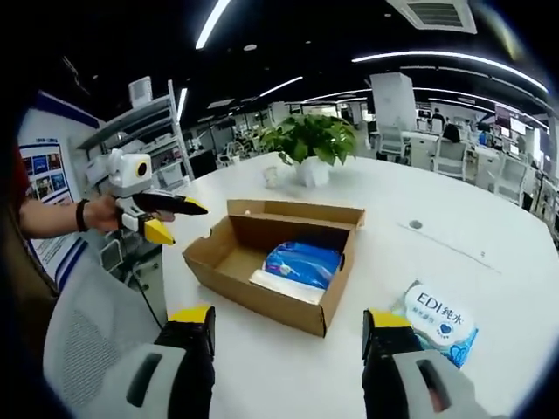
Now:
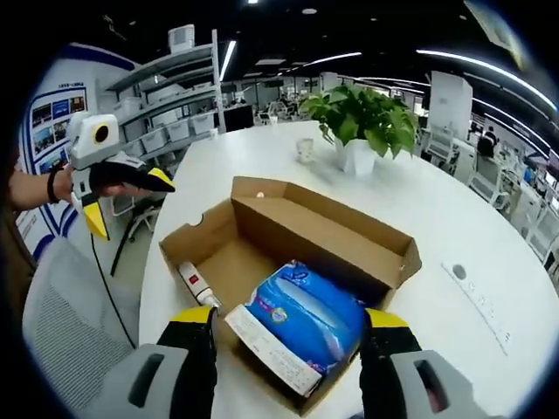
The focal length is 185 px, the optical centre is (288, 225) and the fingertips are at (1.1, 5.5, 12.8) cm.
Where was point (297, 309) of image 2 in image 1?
[295, 261]
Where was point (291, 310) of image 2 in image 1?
[291, 262]
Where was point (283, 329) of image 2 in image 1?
[289, 275]
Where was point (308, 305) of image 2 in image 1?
[302, 257]
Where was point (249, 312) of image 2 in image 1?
[264, 271]
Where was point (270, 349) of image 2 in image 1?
[285, 285]
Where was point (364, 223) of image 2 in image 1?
[327, 212]
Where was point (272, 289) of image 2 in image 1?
[275, 257]
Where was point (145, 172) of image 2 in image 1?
[181, 200]
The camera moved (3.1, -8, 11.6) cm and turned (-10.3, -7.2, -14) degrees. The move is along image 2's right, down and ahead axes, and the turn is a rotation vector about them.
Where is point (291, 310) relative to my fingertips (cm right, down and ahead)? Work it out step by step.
Match in image 1: (291, 262)
Lens distortion: small
Without the rotation = (291, 262) rotated by (10.3, 7.2, 14) degrees = (309, 231)
Parallax in y = 231 - 310 = -79 px
Pixels from centre = 231 - 225 = 6 px
Depth = (focal length * move down - pixels from centre * move ahead) / parallax = (185 * (-8) - 6 * 11.6) / (-79) = (-1480 - 69.6) / (-79) = -1549.6 / (-79) = 19.6 cm
Right of the camera: about 0.3 cm
Down from the camera: about 9.7 cm
Offset = (right, down, depth) - fingertips = (0.3, 9.7, 19.6) - (1.1, 5.5, 12.8) = (-0.8, 4.2, 6.8) cm
Between the fingers? no
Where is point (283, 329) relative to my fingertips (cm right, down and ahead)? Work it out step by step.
Match in image 1: (289, 275)
Lens distortion: too large to triangulate
Depth by eye: about 17.4 cm
Right of the camera: about -0.6 cm
Down from the camera: about 11.0 cm
Offset = (right, down, depth) - fingertips = (-0.6, 11.0, 17.4) - (1.1, 5.5, 12.8) = (-1.7, 5.5, 4.6) cm
Between the fingers? no
